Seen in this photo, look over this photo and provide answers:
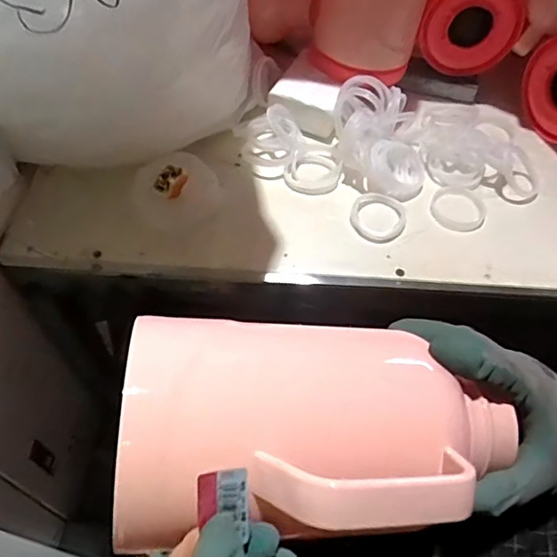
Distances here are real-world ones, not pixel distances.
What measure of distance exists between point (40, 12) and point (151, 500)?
31.5 centimetres

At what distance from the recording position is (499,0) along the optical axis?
0.718 m

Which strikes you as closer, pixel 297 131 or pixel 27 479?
pixel 297 131

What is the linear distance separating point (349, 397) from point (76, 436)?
60.6 centimetres

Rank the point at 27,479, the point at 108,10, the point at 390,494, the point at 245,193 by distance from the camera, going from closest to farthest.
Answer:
1. the point at 390,494
2. the point at 108,10
3. the point at 245,193
4. the point at 27,479

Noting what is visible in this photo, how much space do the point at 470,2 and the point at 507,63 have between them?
0.116 meters

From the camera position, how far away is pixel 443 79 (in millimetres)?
763

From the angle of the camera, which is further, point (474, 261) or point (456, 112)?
point (456, 112)

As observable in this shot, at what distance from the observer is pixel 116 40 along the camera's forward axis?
402mm

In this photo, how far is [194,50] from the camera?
49.6 centimetres

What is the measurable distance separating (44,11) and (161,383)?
10.13 inches

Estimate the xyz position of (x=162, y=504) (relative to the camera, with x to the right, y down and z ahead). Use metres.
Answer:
(-0.062, 0.121, 0.296)

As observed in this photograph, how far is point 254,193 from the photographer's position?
62.6 centimetres

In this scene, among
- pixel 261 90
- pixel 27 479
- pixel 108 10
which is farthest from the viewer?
pixel 27 479

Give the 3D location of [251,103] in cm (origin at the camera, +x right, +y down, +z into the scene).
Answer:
(-3.6, -23.3, 69.6)

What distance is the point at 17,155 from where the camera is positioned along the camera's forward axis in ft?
1.914

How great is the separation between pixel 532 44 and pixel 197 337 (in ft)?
2.266

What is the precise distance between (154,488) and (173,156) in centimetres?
40.1

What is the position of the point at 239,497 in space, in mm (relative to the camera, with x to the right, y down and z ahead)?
(-19, 107, 269)

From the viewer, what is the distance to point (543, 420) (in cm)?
35.8

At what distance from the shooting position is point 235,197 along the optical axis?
0.614 m

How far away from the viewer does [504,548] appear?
1.272 feet

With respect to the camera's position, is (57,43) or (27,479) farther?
(27,479)
